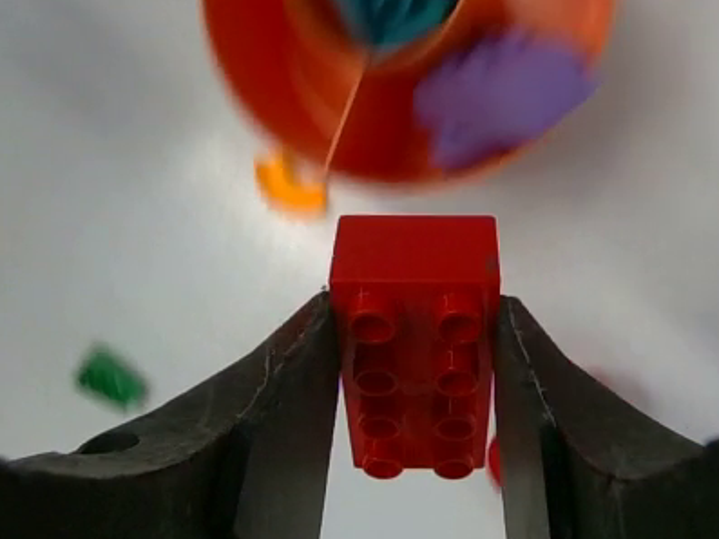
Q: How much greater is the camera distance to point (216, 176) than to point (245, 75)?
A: About 3.9 inches
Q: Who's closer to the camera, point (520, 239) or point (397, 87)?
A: Point (397, 87)
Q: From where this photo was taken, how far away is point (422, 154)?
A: About 10.3 inches
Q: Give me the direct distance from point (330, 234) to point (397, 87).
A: About 4.5 inches
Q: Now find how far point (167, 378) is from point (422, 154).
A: About 7.9 inches
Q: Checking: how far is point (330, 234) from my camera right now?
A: About 13.8 inches
